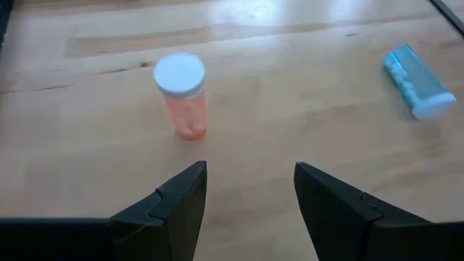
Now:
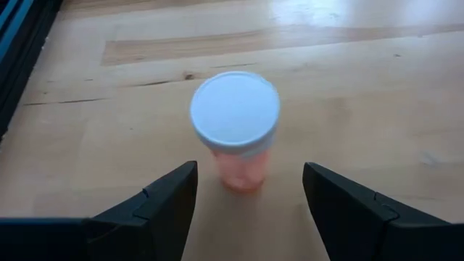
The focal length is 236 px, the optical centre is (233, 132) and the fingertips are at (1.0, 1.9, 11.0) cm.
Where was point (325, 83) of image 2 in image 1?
[246, 66]
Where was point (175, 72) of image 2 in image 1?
[133, 62]
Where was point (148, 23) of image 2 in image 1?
[105, 23]
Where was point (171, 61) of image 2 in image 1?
[128, 53]
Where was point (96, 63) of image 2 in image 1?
[61, 56]
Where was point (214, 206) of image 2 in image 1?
[174, 151]
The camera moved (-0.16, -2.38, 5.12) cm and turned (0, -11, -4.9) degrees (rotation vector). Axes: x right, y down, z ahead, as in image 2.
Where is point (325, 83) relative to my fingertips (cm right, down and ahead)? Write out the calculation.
Same point in image 1: (246, 66)
Lens distortion: small
Without the rotation = (246, 66) rotated by (0, 11, 4.9) degrees = (298, 67)
Parallax in x = 298 - 325 = -27 px
Pixels from centre = 298 - 233 = 65 px
Depth = (focal length · move right - pixels from centre · move ahead) / parallax = (236 · (-0.16) - 65 · 5.12) / (-27) = (-37.76 - 332.8) / (-27) = -370.56 / (-27) = 13.7 cm
Right of the camera = (x - centre x) · depth / focal length = (325 - 233) · 13.7 / 236 = 5.3 cm
Down from the camera = (y - centre y) · depth / focal length = (83 - 132) · 13.7 / 236 = -2.8 cm
Offset = (right, down, depth) - fingertips = (5.3, -2.8, 13.7) - (1.0, 1.9, 11.0) = (4.3, -4.7, 2.7) cm
Between the fingers? no
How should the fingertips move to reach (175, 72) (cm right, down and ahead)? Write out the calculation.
Same point in image 1: (133, 62)
Lens distortion: small, but the point shifts too little to triangulate reliably
Depth by eye ≈ 15.0 cm
Right of the camera = (x - centre x) · depth / focal length = (175 - 233) · 15.0 / 236 = -3.7 cm
Down from the camera = (y - centre y) · depth / focal length = (72 - 132) · 15.0 / 236 = -3.8 cm
Offset = (right, down, depth) - fingertips = (-3.7, -3.8, 15.0) - (1.0, 1.9, 11.0) = (-4.7, -5.7, 4.0) cm
Between the fingers? no
